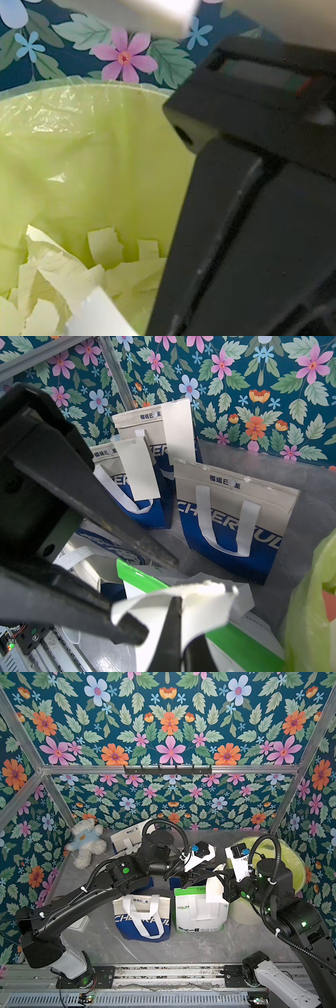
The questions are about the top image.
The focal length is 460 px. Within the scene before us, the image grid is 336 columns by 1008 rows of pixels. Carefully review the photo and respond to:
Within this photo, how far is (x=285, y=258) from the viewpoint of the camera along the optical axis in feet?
0.274

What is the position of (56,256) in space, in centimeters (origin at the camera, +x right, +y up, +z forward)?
(-10.7, -7.9, 41.7)

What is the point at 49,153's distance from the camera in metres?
0.398

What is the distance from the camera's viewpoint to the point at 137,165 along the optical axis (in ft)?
1.328

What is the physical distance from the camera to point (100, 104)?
37.9 cm

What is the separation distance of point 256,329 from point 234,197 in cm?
2.7

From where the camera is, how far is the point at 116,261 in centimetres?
47.0

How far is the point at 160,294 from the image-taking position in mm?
100

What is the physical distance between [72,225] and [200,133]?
354mm

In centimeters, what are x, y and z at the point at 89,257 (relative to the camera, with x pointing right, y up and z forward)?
(-8.5, -9.0, 47.2)

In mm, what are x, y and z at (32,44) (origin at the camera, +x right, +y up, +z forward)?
(-159, 130, 536)

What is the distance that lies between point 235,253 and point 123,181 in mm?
334

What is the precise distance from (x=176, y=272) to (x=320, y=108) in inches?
1.69

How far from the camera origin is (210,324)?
3.44 inches

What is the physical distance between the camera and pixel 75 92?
0.376m

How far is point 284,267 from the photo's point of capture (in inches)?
3.26
